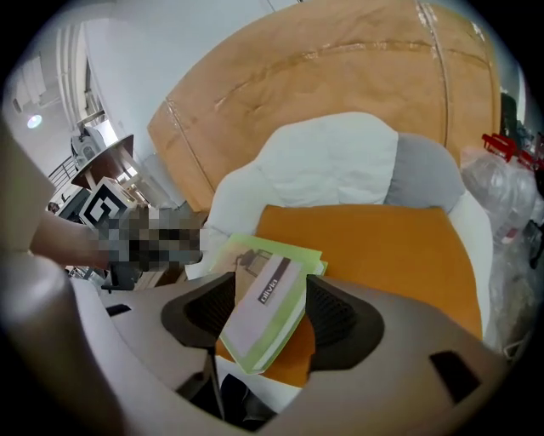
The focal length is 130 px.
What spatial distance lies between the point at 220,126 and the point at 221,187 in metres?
0.36

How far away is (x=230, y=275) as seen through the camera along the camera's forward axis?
8.6 centimetres

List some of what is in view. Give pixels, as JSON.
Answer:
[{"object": "book", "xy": [268, 293]}]

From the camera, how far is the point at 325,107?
351 mm

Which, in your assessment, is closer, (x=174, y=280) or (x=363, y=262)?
(x=363, y=262)

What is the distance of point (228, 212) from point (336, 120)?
0.43 meters

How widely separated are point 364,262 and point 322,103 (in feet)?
1.62

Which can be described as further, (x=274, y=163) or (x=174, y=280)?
(x=174, y=280)

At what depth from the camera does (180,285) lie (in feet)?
0.18

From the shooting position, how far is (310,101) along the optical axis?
35.5 centimetres

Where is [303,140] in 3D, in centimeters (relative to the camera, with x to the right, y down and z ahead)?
(10.1, -22.1, 34.7)

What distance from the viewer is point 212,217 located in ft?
1.26

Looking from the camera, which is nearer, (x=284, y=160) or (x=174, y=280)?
(x=284, y=160)

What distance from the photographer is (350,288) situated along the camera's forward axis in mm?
60

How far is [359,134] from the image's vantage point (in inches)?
11.33

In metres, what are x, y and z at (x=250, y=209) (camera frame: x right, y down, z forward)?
(-0.056, -0.014, 0.373)

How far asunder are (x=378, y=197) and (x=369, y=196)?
0.103 feet

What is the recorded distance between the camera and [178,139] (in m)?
0.63
